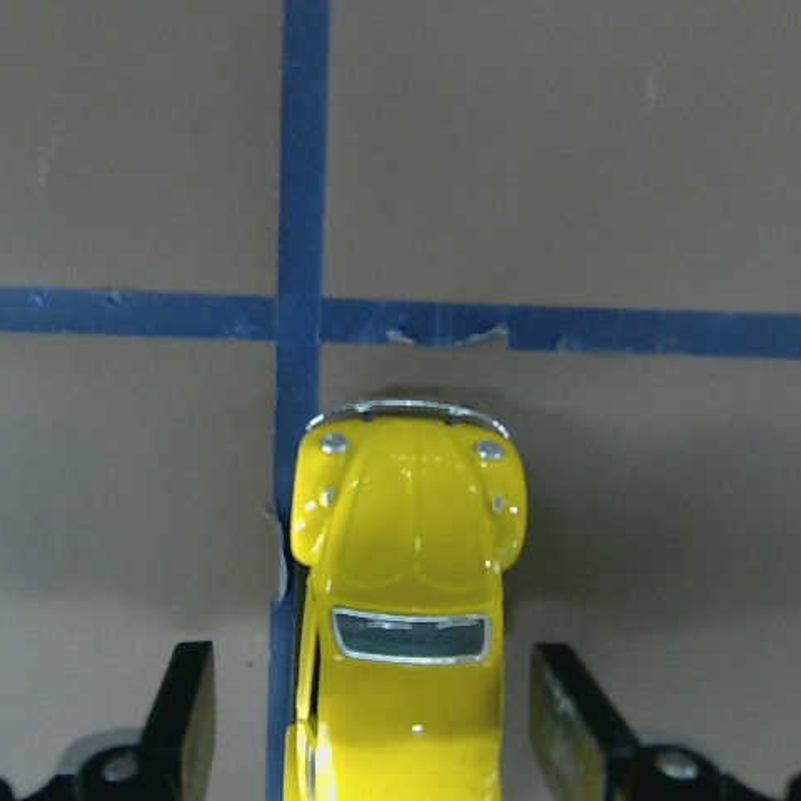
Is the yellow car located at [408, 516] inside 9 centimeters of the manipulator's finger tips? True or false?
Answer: True.
